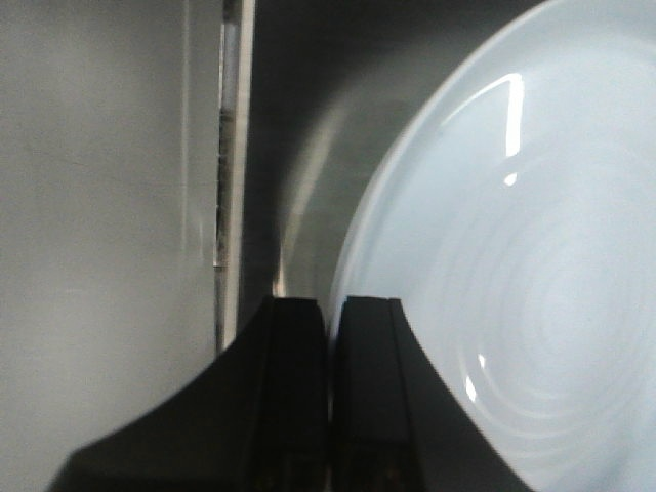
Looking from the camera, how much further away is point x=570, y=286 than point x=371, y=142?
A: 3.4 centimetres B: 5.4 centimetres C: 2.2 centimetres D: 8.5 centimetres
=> A
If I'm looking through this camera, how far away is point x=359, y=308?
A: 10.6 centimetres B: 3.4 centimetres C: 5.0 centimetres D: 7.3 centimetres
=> A
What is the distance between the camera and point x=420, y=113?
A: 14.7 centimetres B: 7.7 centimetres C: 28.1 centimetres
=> A
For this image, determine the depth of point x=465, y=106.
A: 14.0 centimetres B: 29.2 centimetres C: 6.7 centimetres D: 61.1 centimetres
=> A
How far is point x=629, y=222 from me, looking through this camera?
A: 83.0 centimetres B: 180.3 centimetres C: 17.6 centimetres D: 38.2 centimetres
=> C
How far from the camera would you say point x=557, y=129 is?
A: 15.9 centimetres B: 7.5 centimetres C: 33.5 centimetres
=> A
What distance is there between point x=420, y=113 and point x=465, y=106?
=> 1.3 centimetres
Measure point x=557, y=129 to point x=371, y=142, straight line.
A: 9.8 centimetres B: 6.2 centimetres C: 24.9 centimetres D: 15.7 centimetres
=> B
